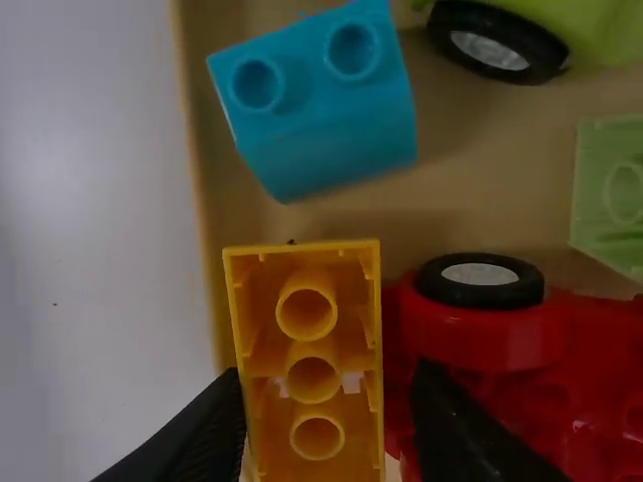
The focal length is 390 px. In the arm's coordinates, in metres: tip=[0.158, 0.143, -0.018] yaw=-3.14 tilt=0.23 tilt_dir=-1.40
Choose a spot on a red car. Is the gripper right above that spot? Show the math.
Red car: at (502, 347)
Where the gripper would land: (332, 387)
Offset right in the picture ≈ 0.034 m
Offset up in the picture ≈ 0.019 m
Picture right, in the arm's axes = (cos(yaw), sin(yaw)) = (cos(-3.14), sin(-3.14)) = (-1.000, -0.002)
Picture up, in the arm's axes = (-sin(yaw), cos(yaw)) = (0.002, -1.000)
Move = offset right · picture right + offset up · picture up = 0.034 · (-1.000, -0.002) + 0.019 · (0.002, -1.000) = (-0.034, -0.019) m
Target = tip + move = (0.158, 0.143) + (-0.034, -0.019) = (0.124, 0.124) m
Distance to move = √((-0.034)² + (-0.019)²) = 0.039 m
Lined up (within 0.02 m)? 0.039 ≥ 0.02, so no
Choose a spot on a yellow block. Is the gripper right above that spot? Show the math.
Yellow block: at (342, 351)
Where the gripper would land: (332, 387)
Offset right in the picture ≈ 0.003 m
Offset up in the picture ≈ 0.014 m
Picture right, in the arm's axes = (cos(yaw), sin(yaw)) = (cos(-3.14), sin(-3.14)) = (-1.000, -0.002)
Picture up, in the arm's axes = (-sin(yaw), cos(yaw)) = (0.002, -1.000)
Move = offset right · picture right + offset up · picture up = 0.003 · (-1.000, -0.002) + 0.014 · (0.002, -1.000) = (-0.003, -0.014) m
Target = tip + move = (0.158, 0.143) + (-0.003, -0.014) = (0.155, 0.129) m
Distance to move = √((-0.003)² + (-0.014)²) = 0.014 m
Lined up (within 0.02 m)? 0.014 < 0.02, so yes
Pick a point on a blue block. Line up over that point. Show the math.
Blue block: at (322, 119)
Where the gripper would land: (332, 387)
Offset right in the picture ≈ -0.001 m
Offset up in the picture ≈ 0.061 m
Picture right, in the arm's axes = (cos(yaw), sin(yaw)) = (cos(-3.14), sin(-3.14)) = (-1.000, -0.002)
Picture up, in the arm's axes = (-sin(yaw), cos(yaw)) = (0.002, -1.000)
Move = offset right · picture right + offset up · picture up = -0.001 · (-1.000, -0.002) + 0.061 · (0.002, -1.000) = (0.001, -0.061) m
Target = tip + move = (0.158, 0.143) + (0.001, -0.061) = (0.159, 0.082) m
Distance to move = √(0.001² + (-0.061)²) = 0.061 m
Lined up to begin with (within 0.02 m)? 0.061 ≥ 0.02, so no
